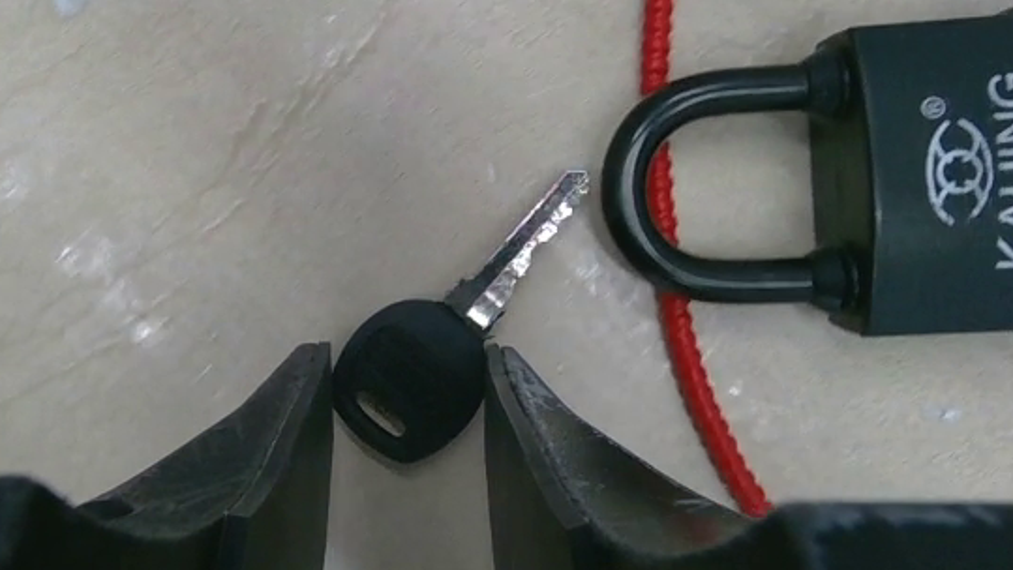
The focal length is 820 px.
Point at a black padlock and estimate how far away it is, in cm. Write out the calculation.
Position in the image: (1000, 124)
Edges: (889, 25), (906, 332)
Size in the image = sqrt((906 - 889)**2 + (332 - 25)**2) = 307 px
Actual size ~ 5.1 cm
Depth = focal length * actual size / size in the image = 820 * 5.1 / 307 = 13.6 cm
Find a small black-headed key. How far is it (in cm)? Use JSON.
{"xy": [409, 366], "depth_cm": 14.8}
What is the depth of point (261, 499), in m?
0.075
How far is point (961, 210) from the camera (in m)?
0.129
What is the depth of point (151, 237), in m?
0.160
